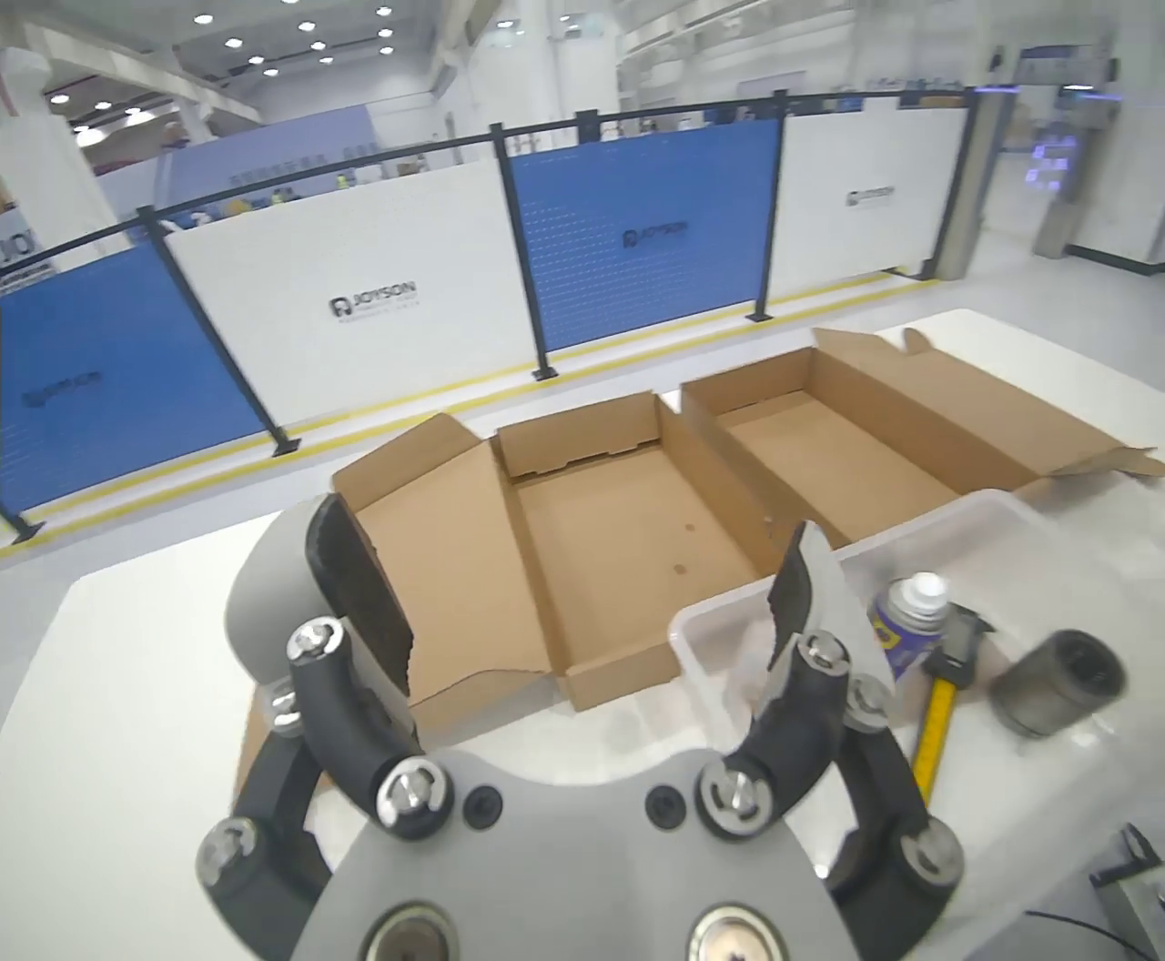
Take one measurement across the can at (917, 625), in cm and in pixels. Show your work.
Real span ≈ 4.8 cm
Endpoints: (898, 580), (929, 651)
Span in the image = √((929 − 898)² + (651 − 580)²) = 77 px
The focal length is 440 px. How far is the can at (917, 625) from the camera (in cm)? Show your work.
Depth = focal length × real span ÷ span in the image = 440 × 4.8 ÷ 77 = 27.4 cm
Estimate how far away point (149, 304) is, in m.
1.786
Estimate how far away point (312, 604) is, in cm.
9.2
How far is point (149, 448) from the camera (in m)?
2.139
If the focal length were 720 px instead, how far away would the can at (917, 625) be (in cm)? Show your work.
Depth = focal length × real span ÷ span in the image = 720 × 4.8 ÷ 77 = 44.9 cm
